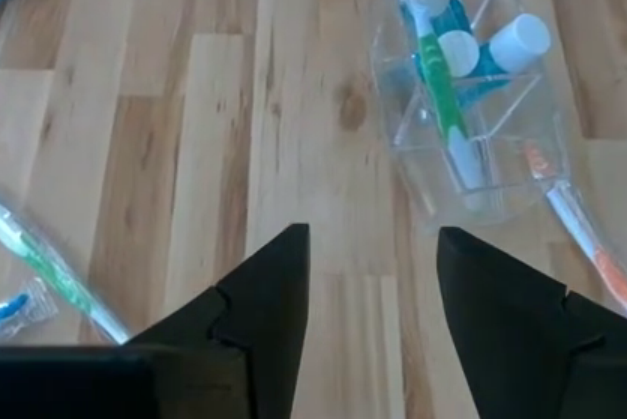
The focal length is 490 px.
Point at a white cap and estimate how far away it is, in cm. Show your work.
Position in the image: (519, 44)
Edge pixels: (497, 62), (545, 24)
Size in pixels = sqrt((545 - 497)^2 + (62 - 24)^2) = 61 px
True size ≈ 3.1 cm
Distance from the camera = focal length * true size / size in pixels = 490 * 3.1 / 61 = 24.9 cm
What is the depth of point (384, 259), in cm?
28.7
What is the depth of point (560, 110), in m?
0.331
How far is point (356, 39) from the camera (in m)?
0.344
